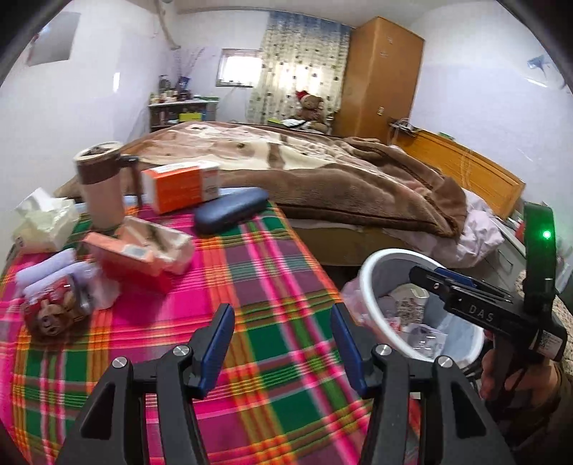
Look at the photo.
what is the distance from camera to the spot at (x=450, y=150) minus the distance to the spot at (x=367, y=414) about 38 in
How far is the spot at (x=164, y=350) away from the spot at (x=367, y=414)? about 8 in
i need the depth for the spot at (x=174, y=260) about 9 in
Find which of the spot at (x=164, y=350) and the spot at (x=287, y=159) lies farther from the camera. the spot at (x=287, y=159)
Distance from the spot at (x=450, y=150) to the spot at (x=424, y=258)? about 55 in
